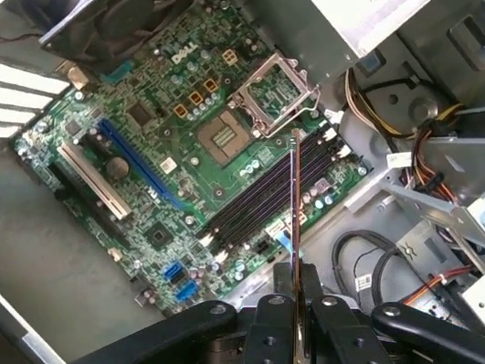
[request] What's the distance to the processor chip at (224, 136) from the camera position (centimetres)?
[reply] 34.1 cm
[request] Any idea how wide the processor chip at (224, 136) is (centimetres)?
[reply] 3.9 cm
